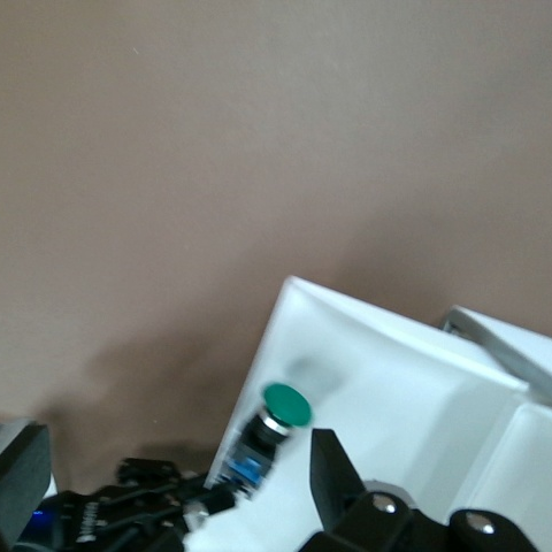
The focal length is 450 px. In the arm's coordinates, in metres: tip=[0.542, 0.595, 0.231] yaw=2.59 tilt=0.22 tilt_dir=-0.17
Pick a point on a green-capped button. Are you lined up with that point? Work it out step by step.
Green-capped button: at (285, 403)
Spot straight below the gripper: (252, 293)
Offset right in the image ≈ 0.033 m
Offset up in the image ≈ -0.063 m
Image right, in the arm's axes = (cos(yaw), sin(yaw)) = (cos(2.59), sin(2.59)) = (-0.852, 0.524)
Image up, in the arm's axes = (-sin(yaw), cos(yaw)) = (-0.524, -0.852)
Move = offset right * image right + offset up * image up = 0.033 * (-0.852, 0.524) + (-0.063) * (-0.524, -0.852) = (0.005, 0.071) m
New position = tip + move = (0.542, 0.595) + (0.005, 0.071) = (0.547, 0.666) m
Distance to move = sqrt(0.005^2 + 0.071^2) = 0.071 m
Lined up (within 0.02 m)? 0.071 >= 0.02, so no
